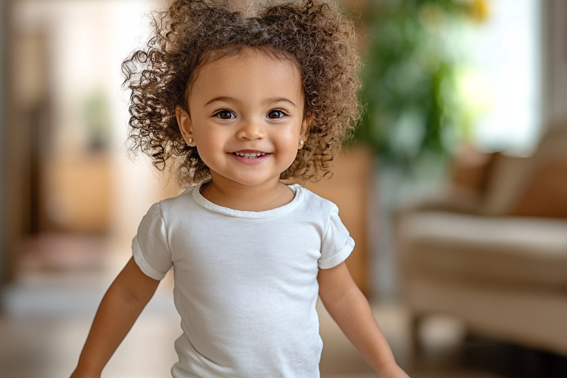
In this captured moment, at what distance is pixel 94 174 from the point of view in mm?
7344

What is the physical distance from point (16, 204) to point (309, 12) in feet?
13.1

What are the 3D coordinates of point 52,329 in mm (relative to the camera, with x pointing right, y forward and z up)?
(-1039, 3637, -634)

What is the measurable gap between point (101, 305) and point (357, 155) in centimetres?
371

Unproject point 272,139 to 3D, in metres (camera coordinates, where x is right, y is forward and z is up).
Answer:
(-0.01, 1.01, 0.06)

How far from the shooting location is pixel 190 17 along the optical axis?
1.06 m

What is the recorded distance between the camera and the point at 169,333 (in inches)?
139

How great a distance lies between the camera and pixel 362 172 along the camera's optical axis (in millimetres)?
4698

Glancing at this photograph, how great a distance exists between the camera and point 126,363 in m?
2.82

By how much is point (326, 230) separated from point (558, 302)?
1.37m

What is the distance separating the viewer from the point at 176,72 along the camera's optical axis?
1.07 metres

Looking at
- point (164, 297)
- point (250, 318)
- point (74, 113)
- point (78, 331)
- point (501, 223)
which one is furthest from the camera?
point (74, 113)

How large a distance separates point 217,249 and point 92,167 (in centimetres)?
651

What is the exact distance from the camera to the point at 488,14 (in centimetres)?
426

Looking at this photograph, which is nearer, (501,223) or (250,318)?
(250,318)

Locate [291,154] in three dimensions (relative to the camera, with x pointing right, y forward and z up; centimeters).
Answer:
(1, 103, 4)

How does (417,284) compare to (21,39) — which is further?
(21,39)

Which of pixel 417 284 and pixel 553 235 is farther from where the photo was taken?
pixel 417 284

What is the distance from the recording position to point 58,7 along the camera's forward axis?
6962mm

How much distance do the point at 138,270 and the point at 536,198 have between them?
2.04 meters

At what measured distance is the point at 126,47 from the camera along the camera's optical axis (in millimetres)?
6887

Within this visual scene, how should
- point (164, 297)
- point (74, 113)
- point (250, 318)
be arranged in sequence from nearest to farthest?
point (250, 318) < point (164, 297) < point (74, 113)

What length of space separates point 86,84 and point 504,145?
396 cm
